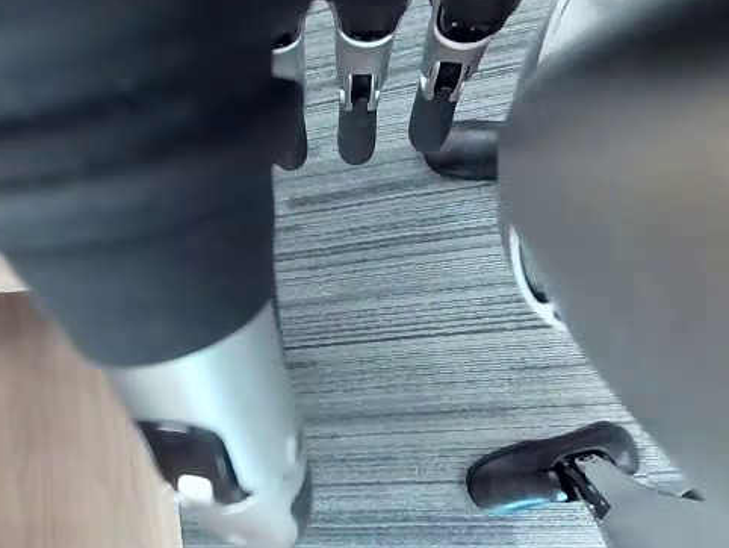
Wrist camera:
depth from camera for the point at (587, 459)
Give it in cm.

I'd estimate 53 cm.

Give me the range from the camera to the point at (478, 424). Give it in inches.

23 in, roughly.

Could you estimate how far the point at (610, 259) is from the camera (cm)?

Somewhere near 11 cm.

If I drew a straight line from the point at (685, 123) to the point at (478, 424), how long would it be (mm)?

Roughly 534 mm in a straight line.

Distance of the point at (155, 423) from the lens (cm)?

Depth: 6 cm.

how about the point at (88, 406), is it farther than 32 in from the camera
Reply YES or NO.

NO

